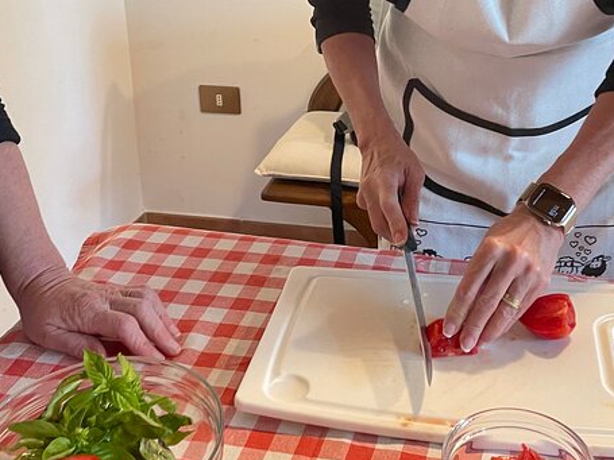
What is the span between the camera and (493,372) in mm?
825

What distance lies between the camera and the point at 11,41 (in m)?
1.96

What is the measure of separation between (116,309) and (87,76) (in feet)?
5.08

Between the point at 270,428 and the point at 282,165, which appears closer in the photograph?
the point at 270,428

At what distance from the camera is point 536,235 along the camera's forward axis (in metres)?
0.85

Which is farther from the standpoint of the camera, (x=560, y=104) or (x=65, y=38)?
(x=65, y=38)

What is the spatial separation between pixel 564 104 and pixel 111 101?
163cm

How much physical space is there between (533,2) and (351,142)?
1.07 meters

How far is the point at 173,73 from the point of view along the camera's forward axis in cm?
251

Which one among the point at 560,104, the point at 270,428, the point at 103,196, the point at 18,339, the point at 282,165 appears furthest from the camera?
the point at 103,196

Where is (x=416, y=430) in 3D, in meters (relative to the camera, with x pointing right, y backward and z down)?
(0.10, -0.76, 0.18)

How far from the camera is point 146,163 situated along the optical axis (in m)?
2.66

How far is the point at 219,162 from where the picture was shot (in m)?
2.61

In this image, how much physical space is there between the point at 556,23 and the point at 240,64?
1531mm

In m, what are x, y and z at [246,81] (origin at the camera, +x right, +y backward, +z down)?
(-0.18, -2.47, -0.43)

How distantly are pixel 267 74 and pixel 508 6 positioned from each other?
1.47m

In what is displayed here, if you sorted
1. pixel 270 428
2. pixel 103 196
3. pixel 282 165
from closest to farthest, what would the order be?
1. pixel 270 428
2. pixel 282 165
3. pixel 103 196

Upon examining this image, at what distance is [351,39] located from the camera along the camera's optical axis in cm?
115

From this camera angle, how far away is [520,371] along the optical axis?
82cm

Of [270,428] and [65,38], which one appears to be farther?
[65,38]

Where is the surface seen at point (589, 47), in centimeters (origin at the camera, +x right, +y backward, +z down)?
(37, -108, -24)

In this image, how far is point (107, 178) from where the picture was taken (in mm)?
2485

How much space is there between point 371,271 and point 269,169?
1117 millimetres
